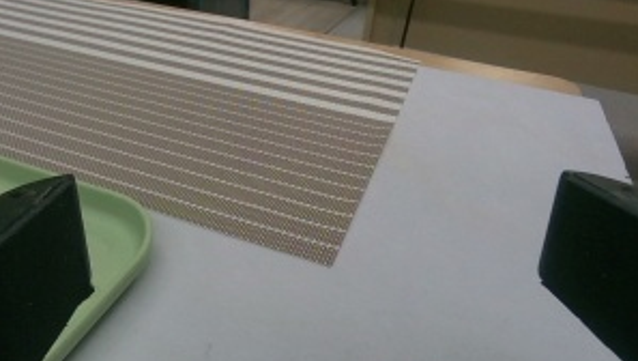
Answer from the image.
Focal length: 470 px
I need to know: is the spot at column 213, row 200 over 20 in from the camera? No.
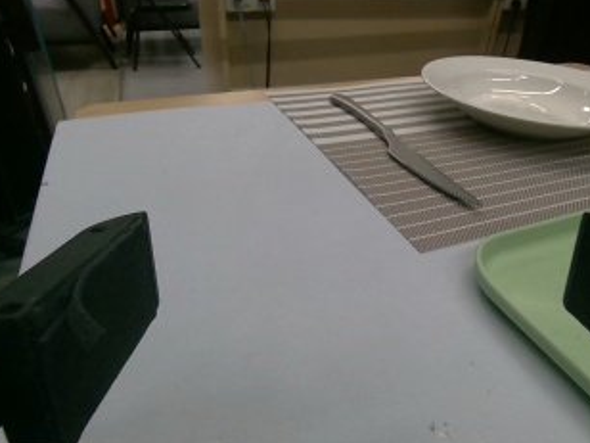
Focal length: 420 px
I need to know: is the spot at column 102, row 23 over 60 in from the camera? Yes.
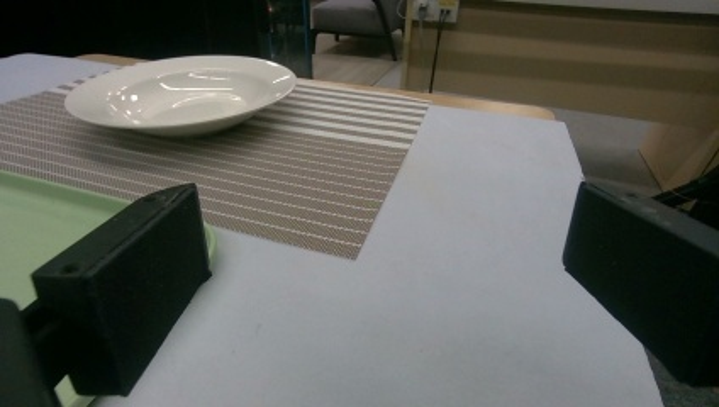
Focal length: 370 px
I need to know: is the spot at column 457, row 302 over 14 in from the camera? No.
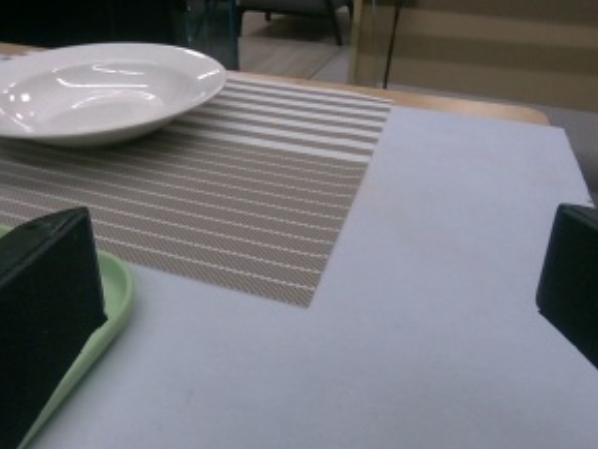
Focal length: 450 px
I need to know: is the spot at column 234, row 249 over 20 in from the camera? No.
